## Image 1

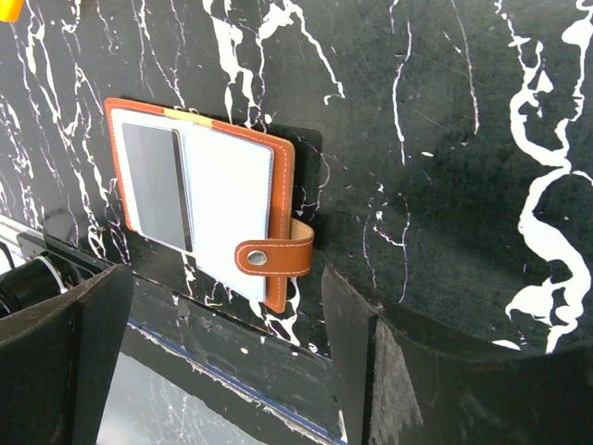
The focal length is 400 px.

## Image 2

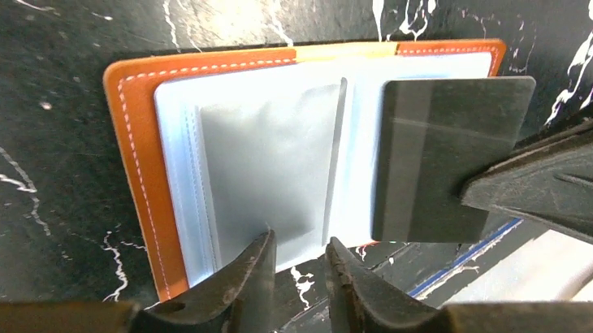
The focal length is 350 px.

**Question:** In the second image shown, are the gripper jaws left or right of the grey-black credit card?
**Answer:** Left.

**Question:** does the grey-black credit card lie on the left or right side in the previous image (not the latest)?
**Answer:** Left.

